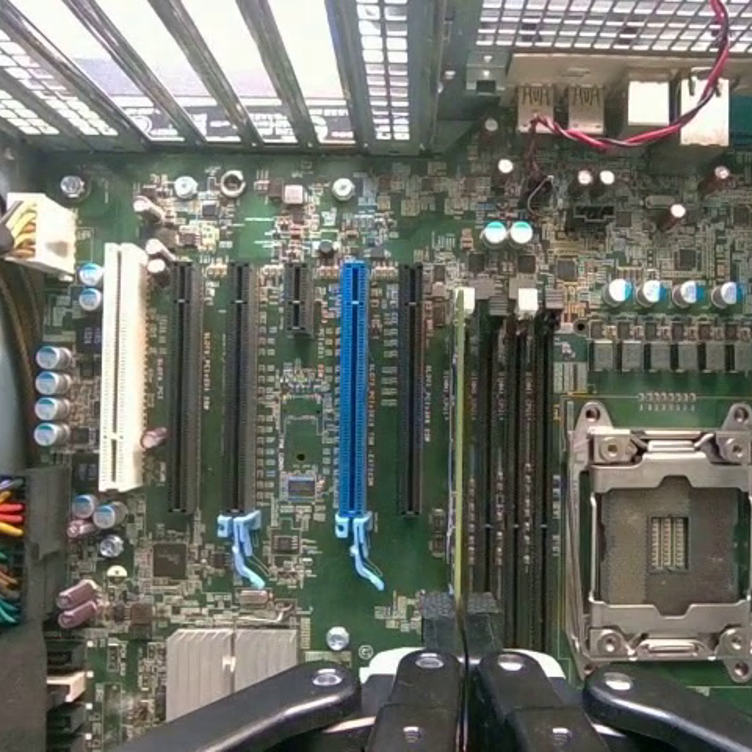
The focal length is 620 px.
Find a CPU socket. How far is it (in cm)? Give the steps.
Location: (671, 533)
Opposite edges: (670, 660), (675, 430)
Span in the image = sqrt((675 - 670)^2 + (660 - 430)^2) = 230 px
Physical span ≈ 8.4 cm
Depth = focal length * physical span / span in the image = 620 * 8.4 / 230 = 22.6 cm
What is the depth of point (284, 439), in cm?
22.6
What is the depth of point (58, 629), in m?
0.219
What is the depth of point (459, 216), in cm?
23.0
